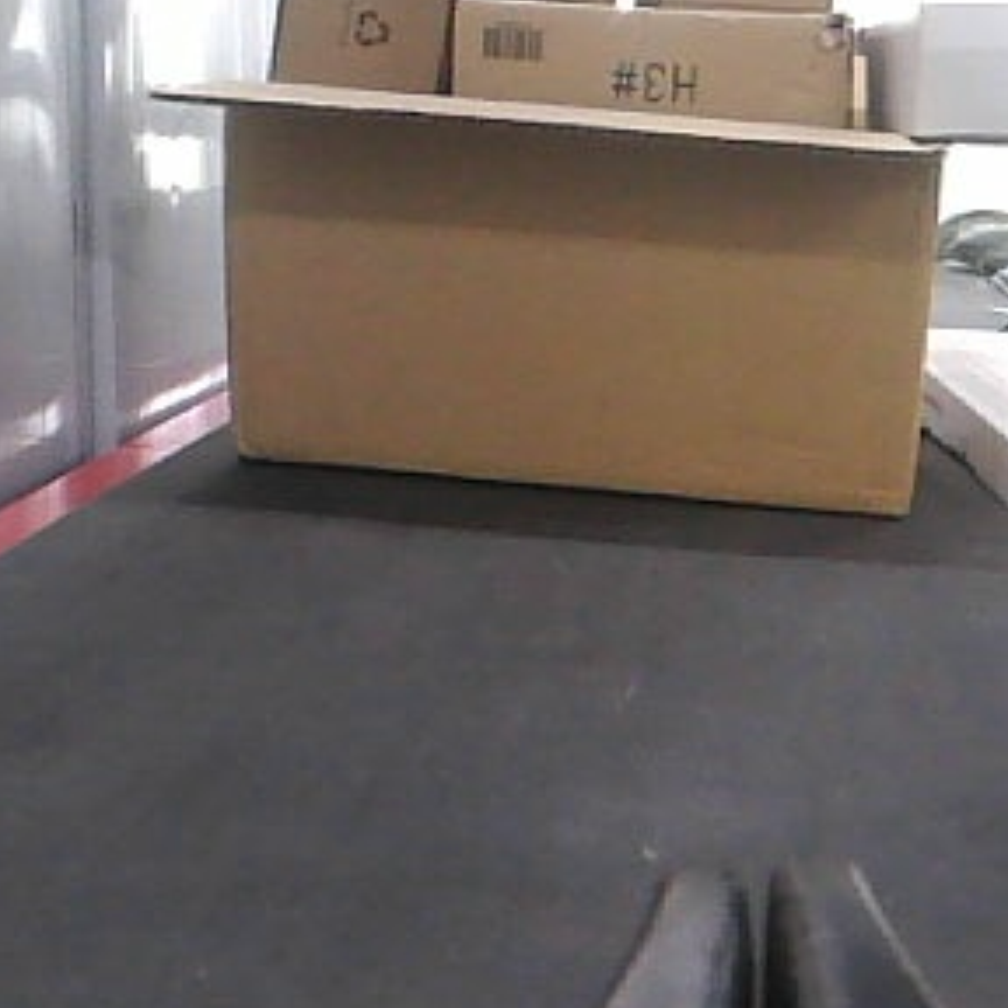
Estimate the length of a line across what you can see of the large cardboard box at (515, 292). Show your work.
Physical size ≈ 44.1 cm
Edge pixels: (228, 268), (926, 327)
Apparent size = √((926 − 228)² + (327 − 268)²) = 700 px
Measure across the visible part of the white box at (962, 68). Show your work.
Physical size ≈ 7.3 cm
Edge pixels: (962, 5), (962, 138)
Apparent size = 138 − 5 = 133 px
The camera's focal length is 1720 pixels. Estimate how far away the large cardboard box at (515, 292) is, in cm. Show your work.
Distance from the camera = focal length × physical size / apparent size = 1720 × 44.1 / 700 = 108.4 cm
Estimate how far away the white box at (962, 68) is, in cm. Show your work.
Distance from the camera = focal length × physical size / apparent size = 1720 × 7.3 / 133 = 94.4 cm
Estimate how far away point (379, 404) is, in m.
1.12
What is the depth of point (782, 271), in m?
1.07
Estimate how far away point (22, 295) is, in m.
1.08
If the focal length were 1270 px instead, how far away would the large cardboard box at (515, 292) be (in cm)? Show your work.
Distance from the camera = focal length × physical size / apparent size = 1270 × 44.1 / 700 = 80.0 cm
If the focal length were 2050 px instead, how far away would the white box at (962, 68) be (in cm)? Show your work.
Distance from the camera = focal length × physical size / apparent size = 2050 × 7.3 / 133 = 112.5 cm
